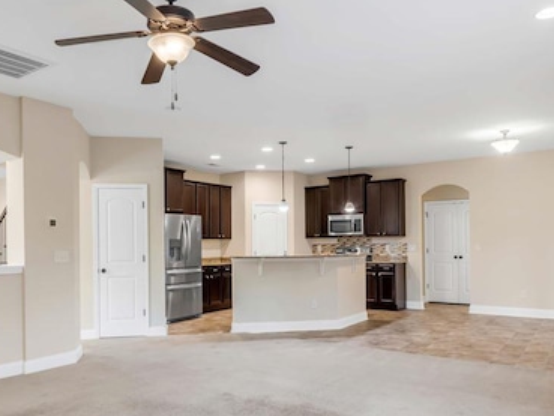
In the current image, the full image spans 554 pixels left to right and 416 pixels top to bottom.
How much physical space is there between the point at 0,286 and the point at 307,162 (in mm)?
5904

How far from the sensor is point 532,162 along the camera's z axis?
8.30 m

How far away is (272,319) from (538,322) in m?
4.22

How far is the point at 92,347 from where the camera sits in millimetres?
5645

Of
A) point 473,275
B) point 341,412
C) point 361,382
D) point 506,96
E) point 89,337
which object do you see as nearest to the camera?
point 341,412

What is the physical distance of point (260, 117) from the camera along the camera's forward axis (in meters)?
5.85

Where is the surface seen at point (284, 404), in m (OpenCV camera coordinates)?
(0.05, 1.55, 3.63)

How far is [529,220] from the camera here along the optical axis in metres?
8.25

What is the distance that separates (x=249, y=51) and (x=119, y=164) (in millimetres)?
3362

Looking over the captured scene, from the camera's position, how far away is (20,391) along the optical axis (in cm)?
391

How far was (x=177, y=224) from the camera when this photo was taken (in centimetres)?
782

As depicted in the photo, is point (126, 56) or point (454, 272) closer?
point (126, 56)

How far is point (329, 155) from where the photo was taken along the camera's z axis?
8416 millimetres

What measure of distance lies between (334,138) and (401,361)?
338cm

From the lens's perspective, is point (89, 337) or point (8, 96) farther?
point (89, 337)

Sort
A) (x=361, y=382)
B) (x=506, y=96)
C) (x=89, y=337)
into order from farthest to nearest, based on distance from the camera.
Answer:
(x=89, y=337) > (x=506, y=96) > (x=361, y=382)

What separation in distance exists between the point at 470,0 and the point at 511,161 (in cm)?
597

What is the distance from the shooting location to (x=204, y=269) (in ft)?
28.4

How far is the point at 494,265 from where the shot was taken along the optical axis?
848 centimetres

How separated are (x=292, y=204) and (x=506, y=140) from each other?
4.28 m

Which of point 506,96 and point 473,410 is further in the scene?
point 506,96

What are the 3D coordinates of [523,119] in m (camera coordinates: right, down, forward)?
(2.99, -1.06, 6.16)

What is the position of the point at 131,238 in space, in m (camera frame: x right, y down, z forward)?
(-2.04, 0.43, 6.46)
